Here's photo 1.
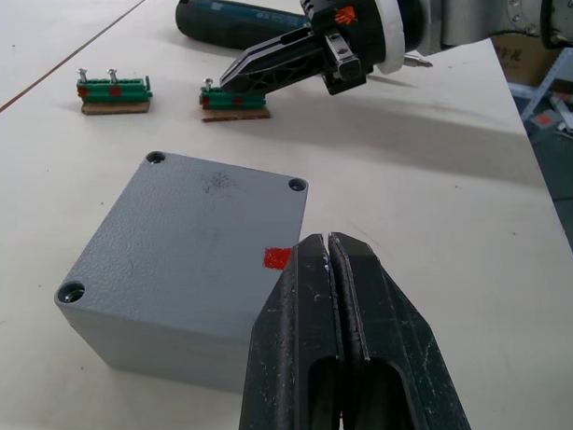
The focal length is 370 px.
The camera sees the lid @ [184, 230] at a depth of 13 cm.
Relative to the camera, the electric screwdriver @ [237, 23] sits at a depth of 32 cm.
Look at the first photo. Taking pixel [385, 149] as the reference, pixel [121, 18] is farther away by 9 cm.
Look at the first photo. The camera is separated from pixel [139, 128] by 26 cm.
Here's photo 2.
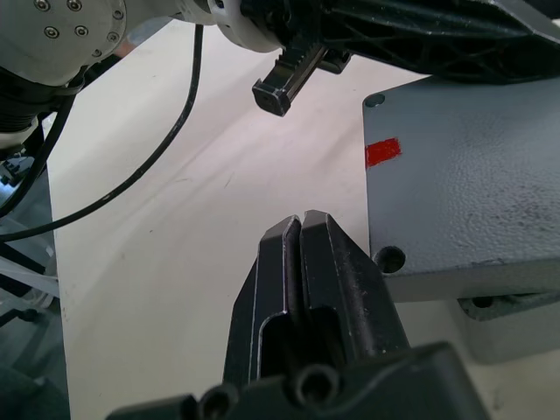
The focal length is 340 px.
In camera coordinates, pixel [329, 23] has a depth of 11 cm.
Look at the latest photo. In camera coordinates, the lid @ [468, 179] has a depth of 9 cm.
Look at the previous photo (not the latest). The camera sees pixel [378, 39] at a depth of 24 cm.
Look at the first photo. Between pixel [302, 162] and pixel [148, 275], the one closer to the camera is pixel [148, 275].
